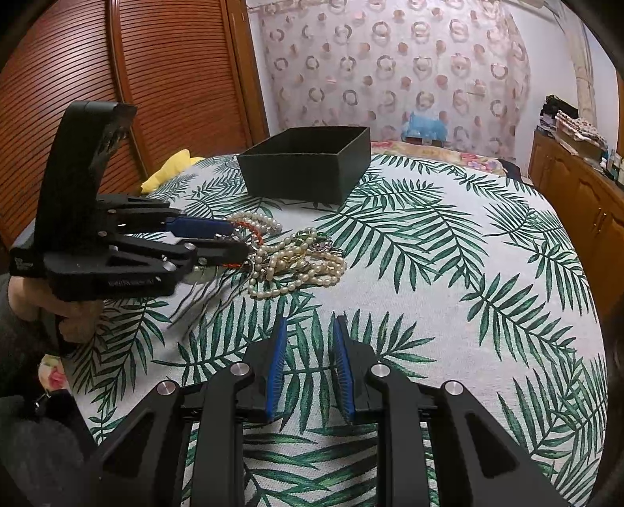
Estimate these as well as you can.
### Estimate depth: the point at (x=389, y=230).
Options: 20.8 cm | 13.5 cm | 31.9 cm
20.8 cm

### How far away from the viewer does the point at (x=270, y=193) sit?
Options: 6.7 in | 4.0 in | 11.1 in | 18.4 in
11.1 in

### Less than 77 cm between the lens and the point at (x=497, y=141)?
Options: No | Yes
No

